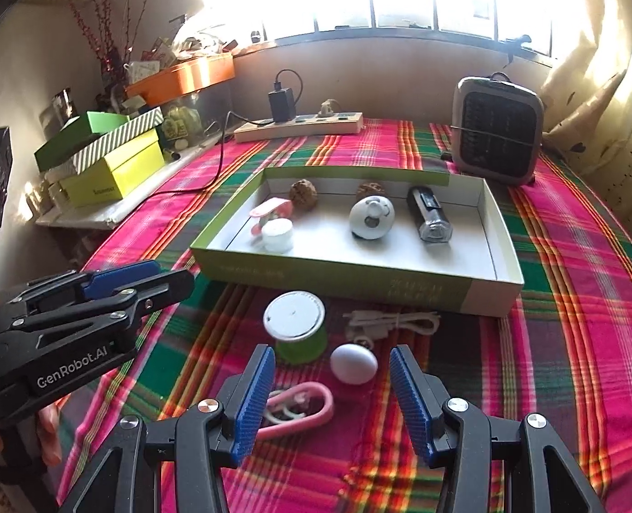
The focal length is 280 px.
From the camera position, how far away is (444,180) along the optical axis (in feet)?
0.828

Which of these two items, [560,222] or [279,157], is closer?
[560,222]

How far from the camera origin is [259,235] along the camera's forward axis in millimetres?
252

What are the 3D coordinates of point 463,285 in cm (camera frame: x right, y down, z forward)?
(8.9, 1.6, 15.2)

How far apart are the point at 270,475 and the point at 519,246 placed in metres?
0.268

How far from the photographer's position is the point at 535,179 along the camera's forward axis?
1.025ft

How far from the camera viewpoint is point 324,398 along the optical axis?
0.131 metres

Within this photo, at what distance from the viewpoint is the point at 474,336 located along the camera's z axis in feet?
0.516

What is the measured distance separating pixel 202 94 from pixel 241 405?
697mm

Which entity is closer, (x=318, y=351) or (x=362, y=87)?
(x=318, y=351)

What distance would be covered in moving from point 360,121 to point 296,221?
0.316 m

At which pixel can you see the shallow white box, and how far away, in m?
[505,231], 0.177 m

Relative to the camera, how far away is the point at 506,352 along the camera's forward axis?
14.3 centimetres

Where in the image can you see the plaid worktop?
(582, 340)

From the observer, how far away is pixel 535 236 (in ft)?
0.723

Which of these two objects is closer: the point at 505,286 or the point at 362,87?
the point at 505,286

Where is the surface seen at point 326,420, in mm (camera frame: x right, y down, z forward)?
(5, 83, 125)

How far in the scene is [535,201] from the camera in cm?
26.3

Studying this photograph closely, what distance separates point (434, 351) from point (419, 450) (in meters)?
0.100
